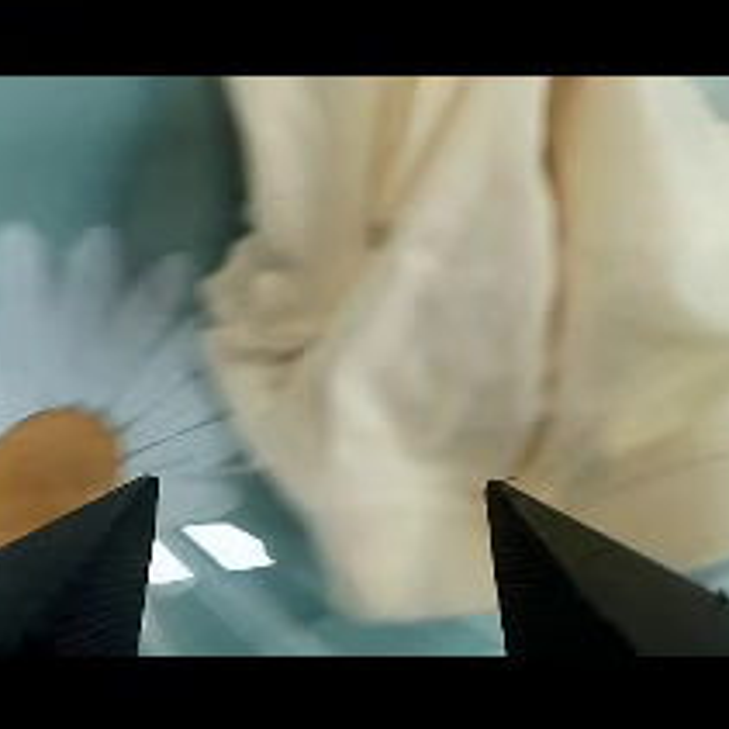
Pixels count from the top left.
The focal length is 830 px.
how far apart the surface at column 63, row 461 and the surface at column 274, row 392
2.5 inches.

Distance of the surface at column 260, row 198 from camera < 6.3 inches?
No.

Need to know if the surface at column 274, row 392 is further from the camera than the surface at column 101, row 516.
Yes.

